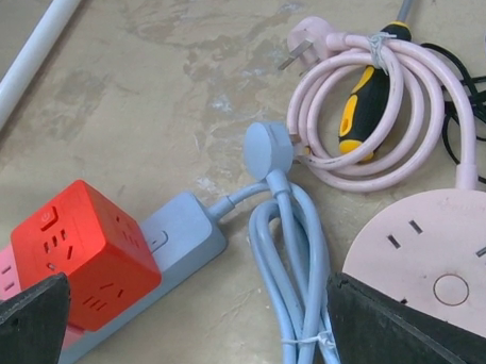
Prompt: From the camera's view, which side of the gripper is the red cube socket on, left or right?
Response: Left

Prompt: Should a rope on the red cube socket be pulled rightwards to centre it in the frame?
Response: Yes

